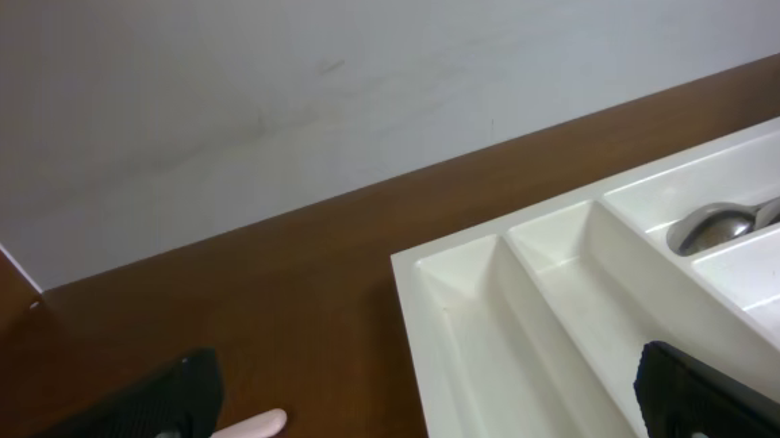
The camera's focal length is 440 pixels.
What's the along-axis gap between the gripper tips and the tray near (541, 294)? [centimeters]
17.3
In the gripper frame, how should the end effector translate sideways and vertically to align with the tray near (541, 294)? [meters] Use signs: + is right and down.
[0.074, 0.109]
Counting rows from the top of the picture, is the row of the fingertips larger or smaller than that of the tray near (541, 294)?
larger
